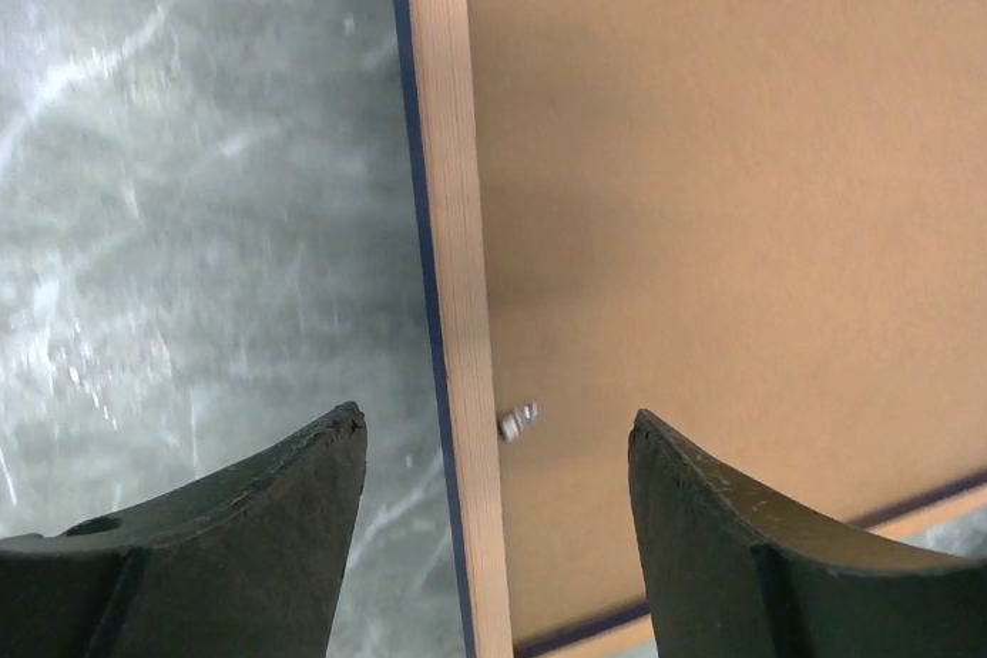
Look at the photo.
gap between jaw tips and the small metal clip @ (517, 419) in cm? Answer in JSON.
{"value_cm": 6.5}

